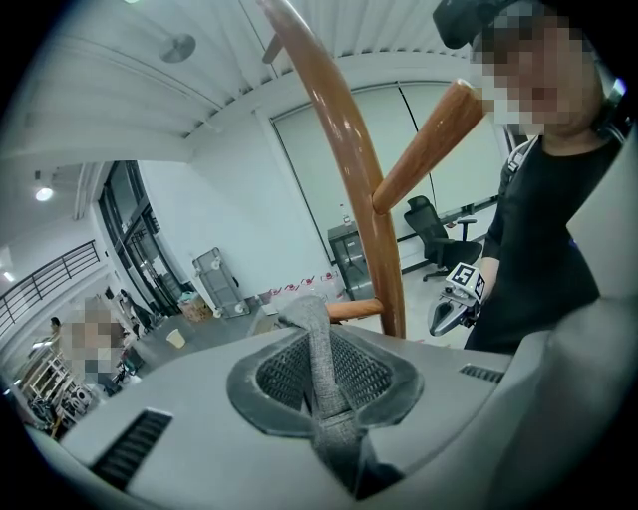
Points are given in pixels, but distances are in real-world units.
Tell me the distance between the spot at pixel (430, 279) and the spot at pixel (343, 144). Answer: 236 centimetres
At what distance from the camera does the spot at pixel (249, 314) appear? Answer: 212 centimetres
Camera-wise, the spot at pixel (205, 147) or the spot at pixel (381, 239), which is closer? Answer: The spot at pixel (381, 239)
Give the depth of the spot at pixel (188, 308) relative to the camera. Answer: 224 centimetres
